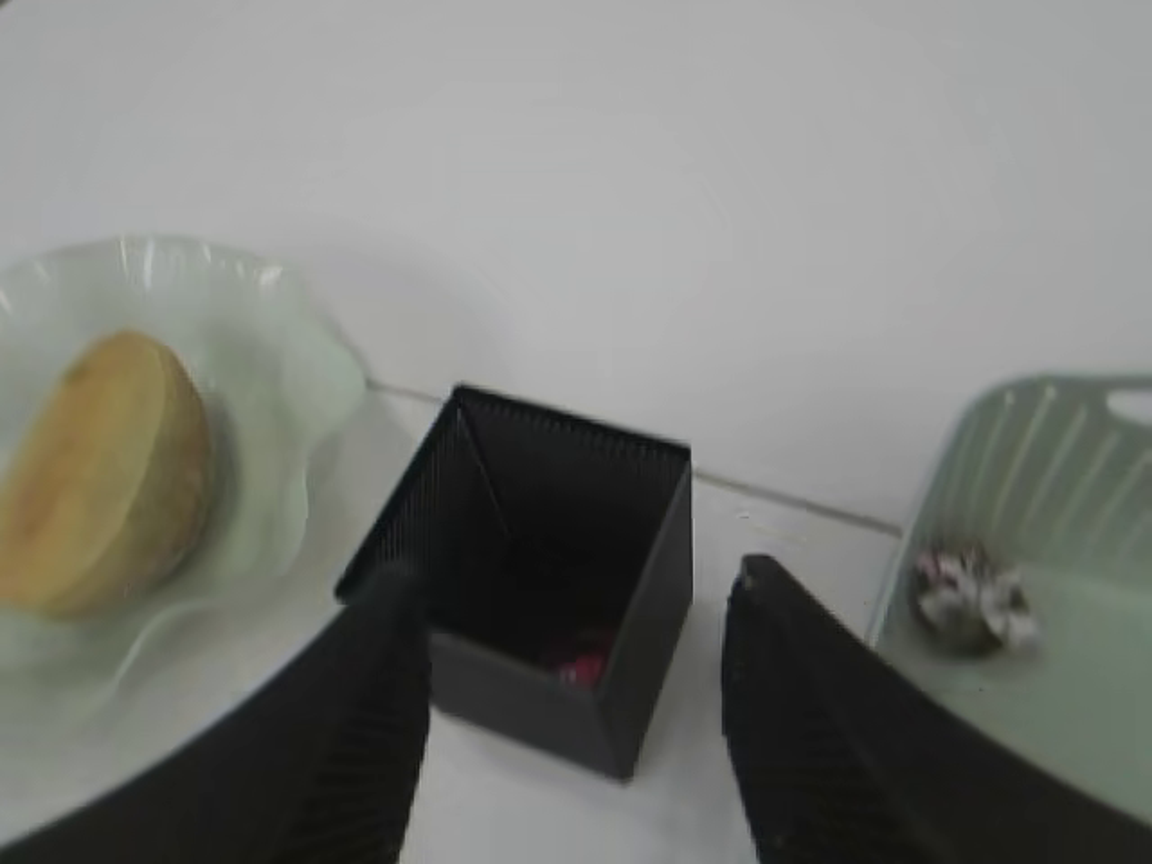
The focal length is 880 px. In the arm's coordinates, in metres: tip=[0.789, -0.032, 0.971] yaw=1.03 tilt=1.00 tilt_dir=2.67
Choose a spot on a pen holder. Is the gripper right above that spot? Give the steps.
Pen holder: pixel (638, 612)
Going straight down, the gripper lands at: (624, 799)
Error right in the image: about 0.009 m
Error up in the image: about 0.028 m
Image right, in the arm's axes = (cos(yaw), sin(yaw)) = (cos(1.03), sin(1.03)) = (0.515, 0.857)
Image up, in the arm's axes = (-sin(yaw), cos(yaw)) = (-0.857, 0.515)
Move = error right * image right + error up * image up = 0.009 * (0.515, 0.857) + 0.028 * (-0.857, 0.515) = (-0.019, 0.022) m
New position = tip + move = (0.789, -0.032) + (-0.019, 0.022) = (0.770, -0.010) m
Length of the move = sqrt((-0.019)^2 + 0.022^2) = 0.029 m
Lined up (within 0.02 m)? 0.029 >= 0.02, so no
